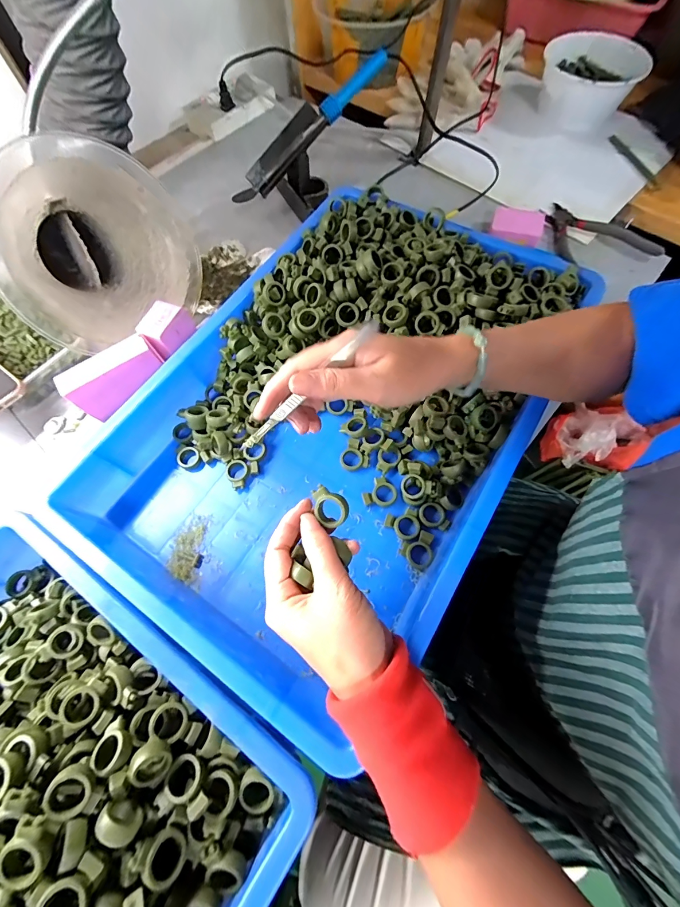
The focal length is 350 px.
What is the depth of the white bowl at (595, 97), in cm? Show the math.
Edge pixels: (543, 70), (651, 70)
Physical span ≈ 19.7 cm
Span in pixels = 651 - 543 = 108 px
Distance = focal length × physical span / span in pixels = 350 × 19.7 / 108 = 63.8 cm
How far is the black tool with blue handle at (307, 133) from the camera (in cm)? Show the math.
Edge pixels: (379, 50), (239, 203)
Physical span ≈ 31.1 cm
Span in pixels = √((379 - 239)² + (203 - 50)²) = 207 px
Distance = focal length × physical span / span in pixels = 350 × 31.1 / 207 = 52.6 cm
